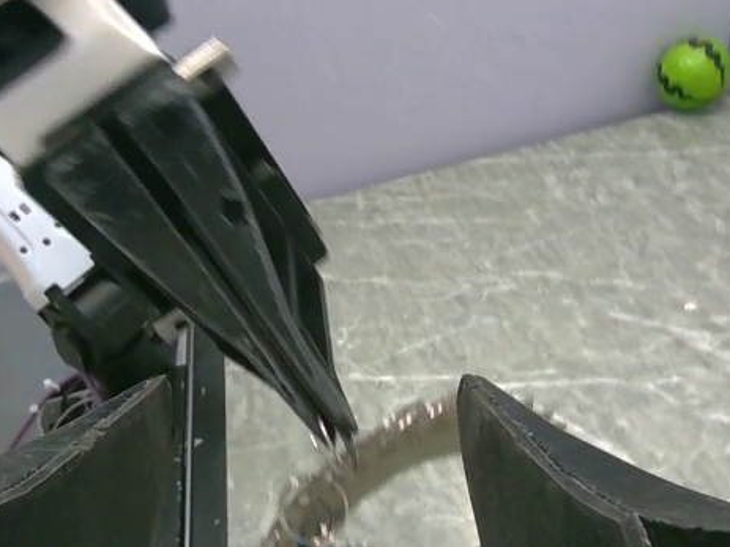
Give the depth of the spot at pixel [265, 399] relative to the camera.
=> I'd say 0.568 metres.
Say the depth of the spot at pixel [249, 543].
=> Depth: 0.459 metres.
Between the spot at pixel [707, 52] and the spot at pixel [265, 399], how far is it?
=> I get 0.660 metres.
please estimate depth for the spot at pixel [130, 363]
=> It's about 0.551 metres away.
